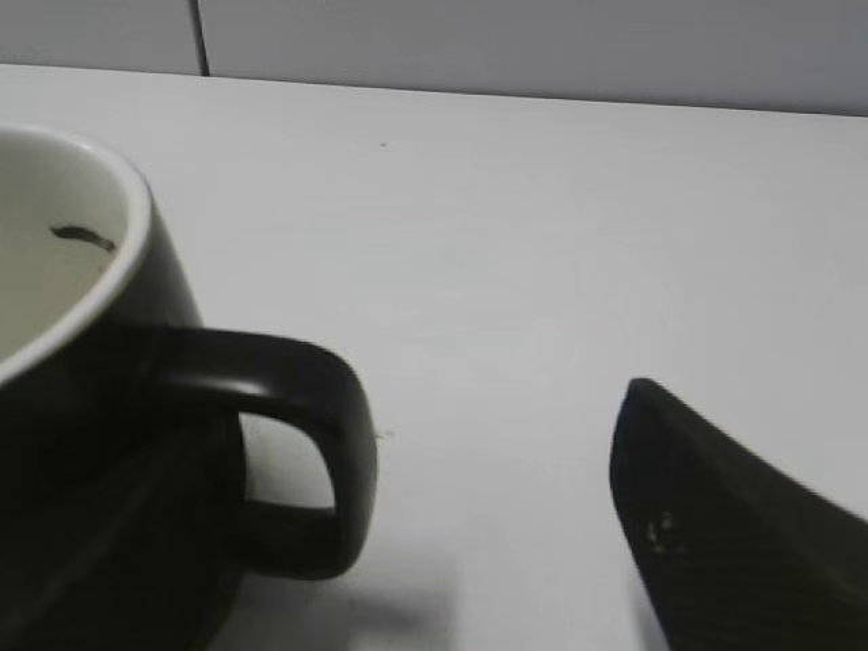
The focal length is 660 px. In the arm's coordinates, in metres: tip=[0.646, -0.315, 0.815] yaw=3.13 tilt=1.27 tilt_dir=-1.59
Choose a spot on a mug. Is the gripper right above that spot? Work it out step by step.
Mug: at (82, 408)
Spot straight below the gripper: (425, 572)
Gap right in the image: about -0.047 m
Gap up in the image: about -0.016 m, ignoring height (the point only appears above the landing spot because of the viewpoint)
Image right, in the arm's axes = (cos(yaw), sin(yaw)) = (cos(3.13), sin(3.13)) = (-1.000, 0.012)
Image up, in the arm's axes = (-sin(yaw), cos(yaw)) = (-0.012, -1.000)
Move = gap right * image right + gap up * image up = -0.047 * (-1.000, 0.012) + (-0.016) * (-0.012, -1.000) = (0.047, 0.015) m
Goal = tip + move = (0.646, -0.315) + (0.047, 0.015) = (0.693, -0.300) m
Length of the move = sqrt(0.047^2 + 0.015^2) = 0.049 m
Lined up (within 0.02 m)? 0.049 >= 0.02, so no
